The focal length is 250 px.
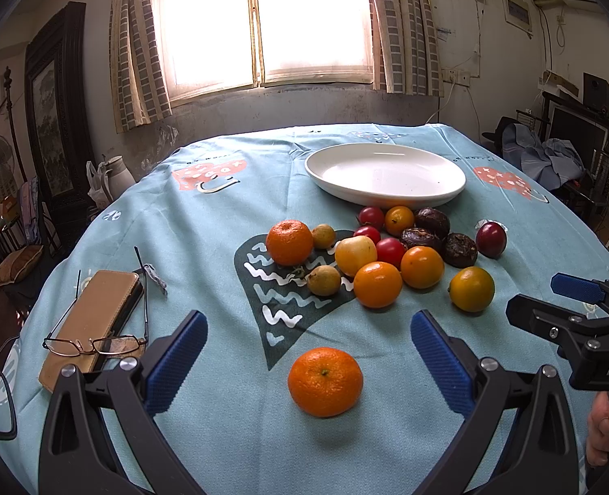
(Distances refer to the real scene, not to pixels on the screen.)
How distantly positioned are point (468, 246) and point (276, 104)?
1110mm

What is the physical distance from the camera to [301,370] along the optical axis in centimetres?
13.0

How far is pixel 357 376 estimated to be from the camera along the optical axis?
128 millimetres

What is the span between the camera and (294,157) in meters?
0.469

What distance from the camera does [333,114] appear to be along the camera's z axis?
107.8 cm

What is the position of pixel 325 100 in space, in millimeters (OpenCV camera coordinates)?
(98, -698, 1034)

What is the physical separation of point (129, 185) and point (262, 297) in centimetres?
96.7

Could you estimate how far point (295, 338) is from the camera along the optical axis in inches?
6.97

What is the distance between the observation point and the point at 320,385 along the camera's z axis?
0.396 ft

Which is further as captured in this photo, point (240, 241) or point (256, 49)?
point (256, 49)

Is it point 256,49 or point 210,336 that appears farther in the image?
point 256,49

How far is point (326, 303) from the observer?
0.203 meters

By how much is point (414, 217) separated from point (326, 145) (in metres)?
0.330

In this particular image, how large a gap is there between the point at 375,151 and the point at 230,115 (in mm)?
913

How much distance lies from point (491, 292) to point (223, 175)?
1.395ft

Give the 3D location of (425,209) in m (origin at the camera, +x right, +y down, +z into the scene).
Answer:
(0.132, -0.041, 0.247)

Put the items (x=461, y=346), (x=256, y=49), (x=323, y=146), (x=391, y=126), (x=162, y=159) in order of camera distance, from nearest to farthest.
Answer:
(x=461, y=346) → (x=323, y=146) → (x=391, y=126) → (x=256, y=49) → (x=162, y=159)

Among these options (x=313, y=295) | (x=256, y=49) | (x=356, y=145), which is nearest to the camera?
(x=313, y=295)

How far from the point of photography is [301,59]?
3.021 feet

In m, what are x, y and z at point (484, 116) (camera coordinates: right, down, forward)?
(1.024, -0.736, 0.994)

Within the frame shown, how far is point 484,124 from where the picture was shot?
1.020 m

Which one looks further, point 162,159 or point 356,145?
point 162,159

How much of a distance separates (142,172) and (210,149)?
64.4 centimetres
